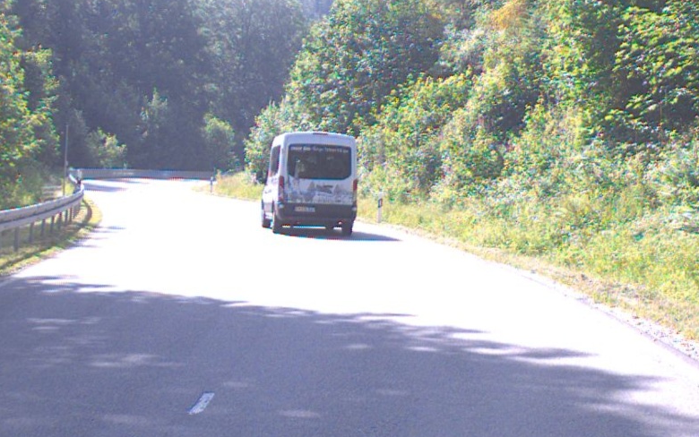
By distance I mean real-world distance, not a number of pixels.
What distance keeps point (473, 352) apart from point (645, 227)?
15592mm

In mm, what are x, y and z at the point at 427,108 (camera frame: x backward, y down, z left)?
(-58720, -4249, -3131)

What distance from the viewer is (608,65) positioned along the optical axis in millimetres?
39316

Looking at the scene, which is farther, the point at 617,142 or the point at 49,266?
the point at 617,142

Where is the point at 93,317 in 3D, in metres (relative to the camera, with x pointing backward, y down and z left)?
(-15.93, 1.00, 2.72)

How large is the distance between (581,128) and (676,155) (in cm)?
1111

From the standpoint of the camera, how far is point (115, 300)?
704 inches

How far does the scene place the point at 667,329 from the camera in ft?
48.3

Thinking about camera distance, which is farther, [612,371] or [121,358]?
[121,358]

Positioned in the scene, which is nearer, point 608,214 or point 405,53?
point 608,214

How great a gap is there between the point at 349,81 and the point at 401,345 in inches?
2517

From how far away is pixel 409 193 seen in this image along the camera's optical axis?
2104 inches

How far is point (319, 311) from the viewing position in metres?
16.4

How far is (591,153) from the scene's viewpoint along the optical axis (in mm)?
36854

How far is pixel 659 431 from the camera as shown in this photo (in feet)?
28.8

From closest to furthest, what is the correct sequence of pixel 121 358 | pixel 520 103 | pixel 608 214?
1. pixel 121 358
2. pixel 608 214
3. pixel 520 103

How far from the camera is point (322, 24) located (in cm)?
8018

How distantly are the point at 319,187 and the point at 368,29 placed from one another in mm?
39503

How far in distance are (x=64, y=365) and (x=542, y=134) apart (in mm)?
29694

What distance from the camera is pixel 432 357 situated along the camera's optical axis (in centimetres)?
1245

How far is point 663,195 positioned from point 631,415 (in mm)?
21408

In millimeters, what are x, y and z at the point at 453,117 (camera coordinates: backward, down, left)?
(-55095, -3667, -3997)

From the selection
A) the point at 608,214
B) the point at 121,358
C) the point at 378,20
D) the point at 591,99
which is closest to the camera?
the point at 121,358
